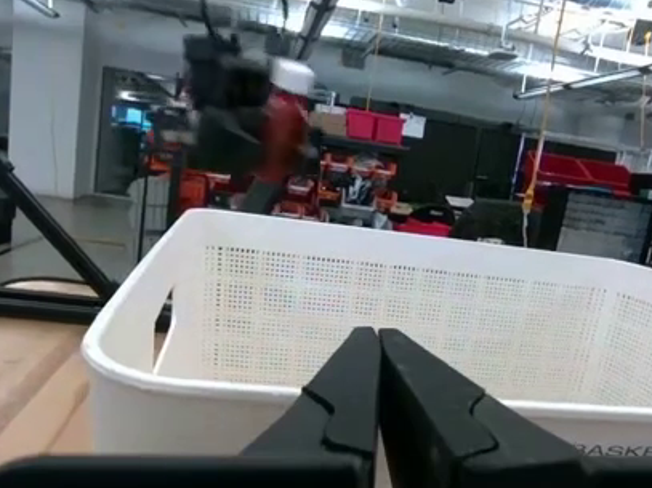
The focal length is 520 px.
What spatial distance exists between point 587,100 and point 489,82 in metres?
0.99

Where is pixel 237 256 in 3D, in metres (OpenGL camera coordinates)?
(-0.065, -0.010, -0.381)

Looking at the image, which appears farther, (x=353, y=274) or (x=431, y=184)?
(x=431, y=184)

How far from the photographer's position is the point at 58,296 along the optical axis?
721mm

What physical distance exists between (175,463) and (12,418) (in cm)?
51.6

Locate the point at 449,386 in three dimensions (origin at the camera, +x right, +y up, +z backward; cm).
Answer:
(1.8, -2.1, -7.6)

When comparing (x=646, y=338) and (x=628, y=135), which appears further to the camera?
(x=628, y=135)

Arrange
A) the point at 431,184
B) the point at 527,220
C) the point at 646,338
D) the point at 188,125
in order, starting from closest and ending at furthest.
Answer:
the point at 646,338
the point at 188,125
the point at 527,220
the point at 431,184

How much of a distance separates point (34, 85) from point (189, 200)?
3409mm

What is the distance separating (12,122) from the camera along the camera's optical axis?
15.891 ft

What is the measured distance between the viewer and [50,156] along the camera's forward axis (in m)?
4.92

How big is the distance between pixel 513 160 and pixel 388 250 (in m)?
4.15

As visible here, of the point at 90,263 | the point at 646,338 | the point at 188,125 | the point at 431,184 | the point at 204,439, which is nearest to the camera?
the point at 204,439

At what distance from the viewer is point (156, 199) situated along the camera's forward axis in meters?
2.53

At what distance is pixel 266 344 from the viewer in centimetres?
38.8

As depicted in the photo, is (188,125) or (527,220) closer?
(188,125)

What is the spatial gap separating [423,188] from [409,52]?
1465 millimetres

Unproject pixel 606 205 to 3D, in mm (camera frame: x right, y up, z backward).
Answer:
(1328, 181, -2460)

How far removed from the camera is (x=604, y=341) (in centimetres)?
42.4

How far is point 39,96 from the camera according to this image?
485.0cm

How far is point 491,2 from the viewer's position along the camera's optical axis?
4388mm

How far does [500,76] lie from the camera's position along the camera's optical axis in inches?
189.48

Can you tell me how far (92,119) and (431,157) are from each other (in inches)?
127.49
